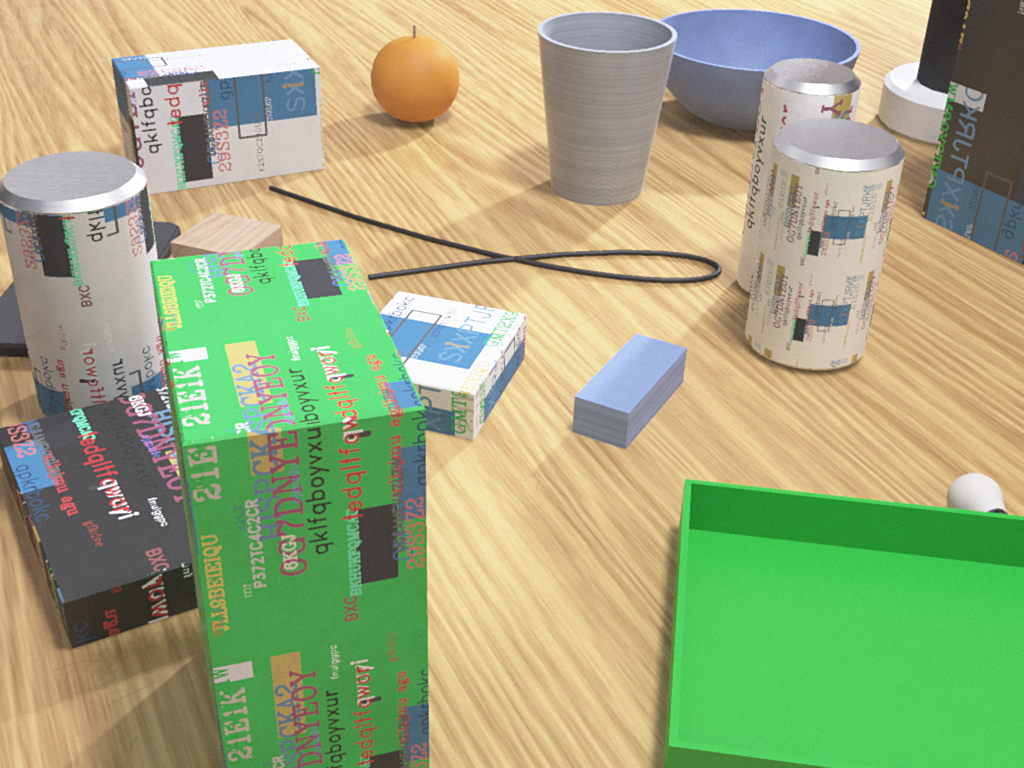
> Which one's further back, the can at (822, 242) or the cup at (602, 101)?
the cup
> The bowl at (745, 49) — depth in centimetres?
106.0 cm
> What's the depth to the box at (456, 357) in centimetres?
63.0 cm
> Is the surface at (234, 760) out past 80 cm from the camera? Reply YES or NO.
NO
